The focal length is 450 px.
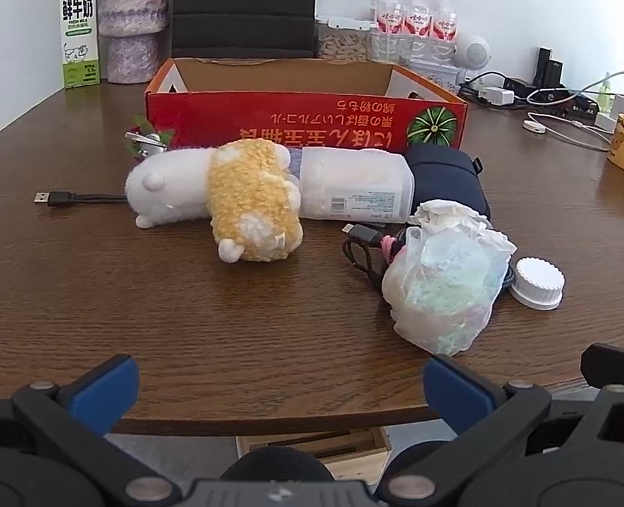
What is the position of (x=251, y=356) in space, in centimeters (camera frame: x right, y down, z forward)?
(-3.1, 5.3, 22.5)

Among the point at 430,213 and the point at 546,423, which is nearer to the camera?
the point at 546,423

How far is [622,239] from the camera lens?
376 millimetres

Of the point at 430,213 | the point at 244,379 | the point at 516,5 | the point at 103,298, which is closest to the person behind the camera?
the point at 244,379

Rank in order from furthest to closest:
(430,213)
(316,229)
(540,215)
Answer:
1. (540,215)
2. (316,229)
3. (430,213)

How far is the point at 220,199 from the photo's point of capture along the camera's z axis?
273mm

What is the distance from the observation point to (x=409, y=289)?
20.9 cm

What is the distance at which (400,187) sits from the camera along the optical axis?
1.051 feet

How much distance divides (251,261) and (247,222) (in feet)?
0.13

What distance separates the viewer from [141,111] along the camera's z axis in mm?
588

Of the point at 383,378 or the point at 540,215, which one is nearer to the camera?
the point at 383,378

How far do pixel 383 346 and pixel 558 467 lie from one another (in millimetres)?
179

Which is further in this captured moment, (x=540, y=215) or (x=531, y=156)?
(x=531, y=156)

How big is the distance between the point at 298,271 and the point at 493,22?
35.18 inches

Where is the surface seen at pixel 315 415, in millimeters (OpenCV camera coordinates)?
(2, 74, 197)

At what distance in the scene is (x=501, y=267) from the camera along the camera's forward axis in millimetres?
225

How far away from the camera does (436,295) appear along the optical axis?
20.8 centimetres

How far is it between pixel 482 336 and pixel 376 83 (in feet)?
1.62

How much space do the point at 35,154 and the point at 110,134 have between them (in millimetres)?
98

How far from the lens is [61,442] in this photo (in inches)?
2.62

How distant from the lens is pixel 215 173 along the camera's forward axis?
0.29 m

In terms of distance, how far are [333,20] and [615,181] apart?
54.7 centimetres

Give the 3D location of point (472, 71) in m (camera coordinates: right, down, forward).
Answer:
(0.355, -0.391, 0.878)
